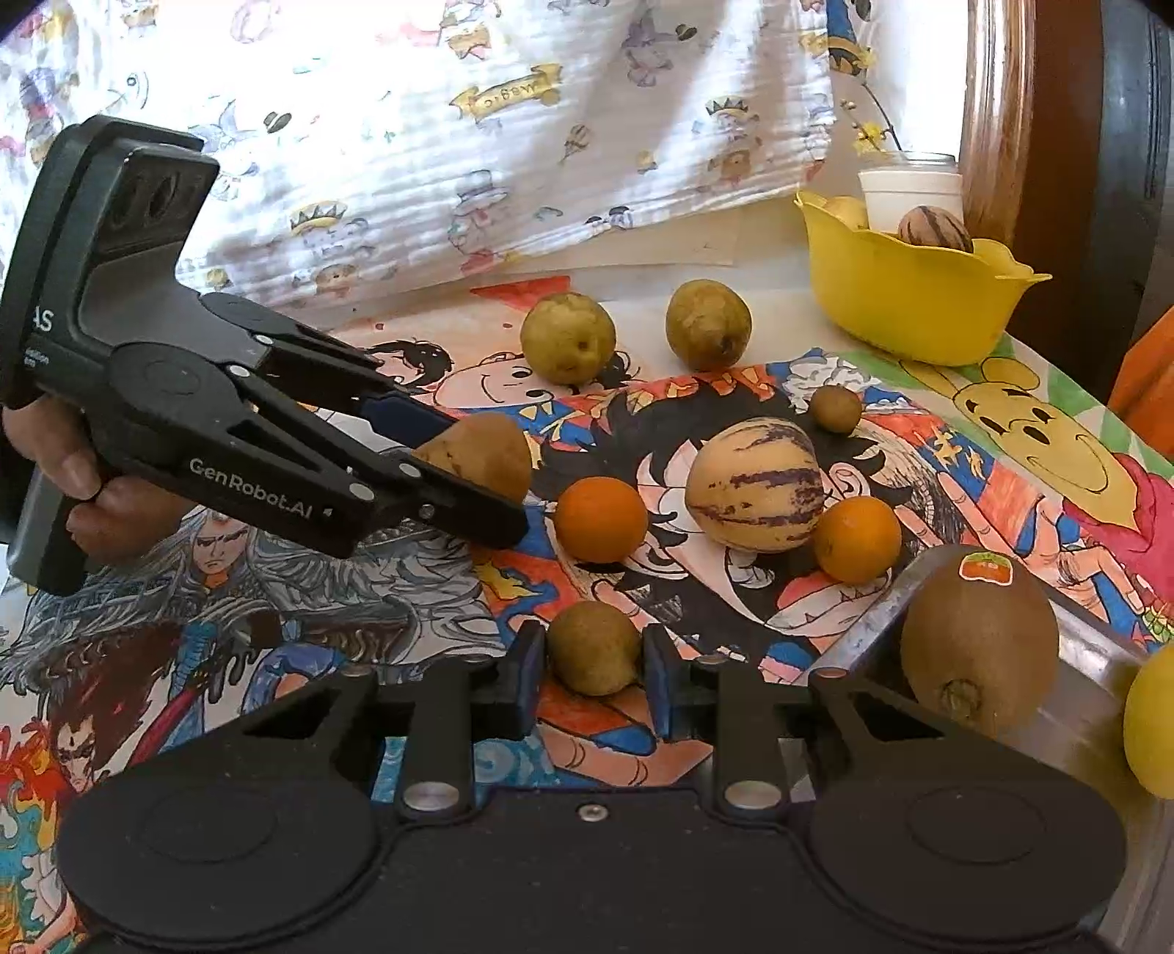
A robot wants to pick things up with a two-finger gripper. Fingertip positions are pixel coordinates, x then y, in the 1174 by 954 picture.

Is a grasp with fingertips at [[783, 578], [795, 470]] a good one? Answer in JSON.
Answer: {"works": true}

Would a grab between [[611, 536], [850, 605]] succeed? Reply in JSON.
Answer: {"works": false, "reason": "misses"}

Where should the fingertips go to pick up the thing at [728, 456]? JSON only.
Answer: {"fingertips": [[647, 476], [857, 535]]}

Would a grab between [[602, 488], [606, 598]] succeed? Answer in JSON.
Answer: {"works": true}

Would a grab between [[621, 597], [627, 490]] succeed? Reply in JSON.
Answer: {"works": true}

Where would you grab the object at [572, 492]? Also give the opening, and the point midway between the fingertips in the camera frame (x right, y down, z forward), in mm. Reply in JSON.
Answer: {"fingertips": [[553, 586], [648, 499]], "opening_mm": 59, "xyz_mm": [5, 12, 200]}

